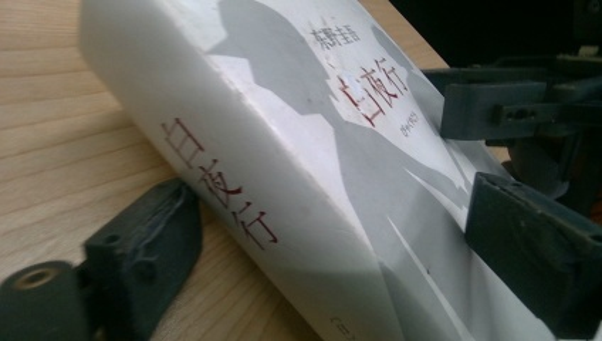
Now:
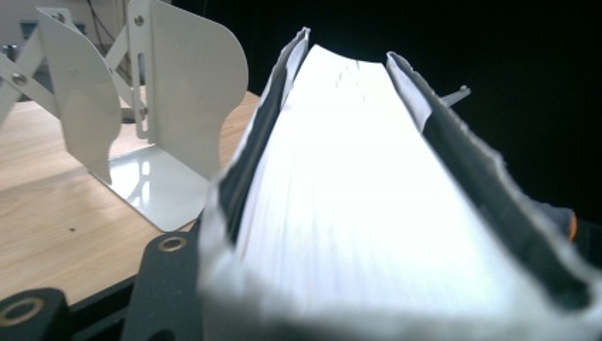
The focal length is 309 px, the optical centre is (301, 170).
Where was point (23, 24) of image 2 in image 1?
out of view
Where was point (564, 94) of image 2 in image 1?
out of view
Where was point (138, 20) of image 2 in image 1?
out of view
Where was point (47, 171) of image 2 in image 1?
out of view
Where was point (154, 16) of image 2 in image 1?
out of view
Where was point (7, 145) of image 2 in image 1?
out of view
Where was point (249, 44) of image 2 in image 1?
out of view
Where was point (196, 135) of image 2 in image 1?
out of view
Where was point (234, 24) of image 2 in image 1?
out of view
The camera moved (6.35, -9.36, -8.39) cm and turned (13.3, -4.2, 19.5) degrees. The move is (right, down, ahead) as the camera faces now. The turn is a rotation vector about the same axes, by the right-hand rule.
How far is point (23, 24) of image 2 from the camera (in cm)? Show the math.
Same point in image 1: out of view, so can't triangulate
Estimated depth ~ 117.1 cm
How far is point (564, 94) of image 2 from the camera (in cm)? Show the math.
Same point in image 1: out of view, so can't triangulate
Estimated depth ~ 57.3 cm
